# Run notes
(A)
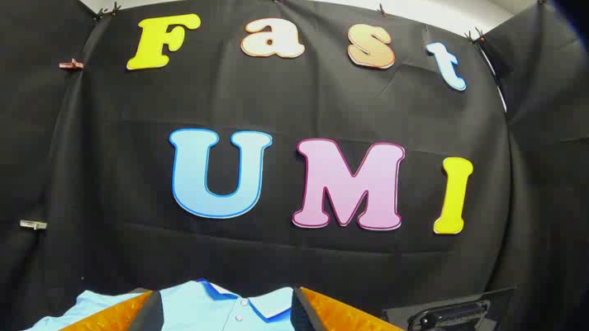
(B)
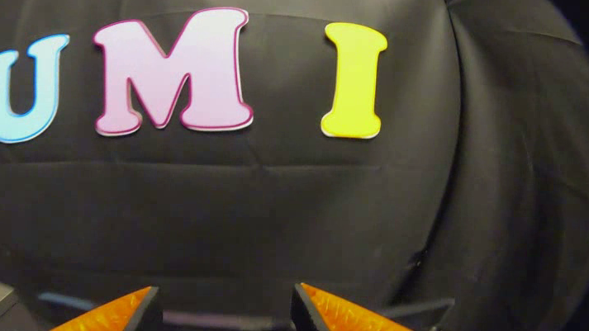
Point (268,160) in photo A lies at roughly eighty centimetres from the camera.
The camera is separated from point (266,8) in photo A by ninety centimetres.
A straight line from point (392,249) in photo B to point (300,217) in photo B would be thirty centimetres long.
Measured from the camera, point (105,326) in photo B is seven centimetres away.
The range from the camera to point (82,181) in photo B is forty-seven centimetres.
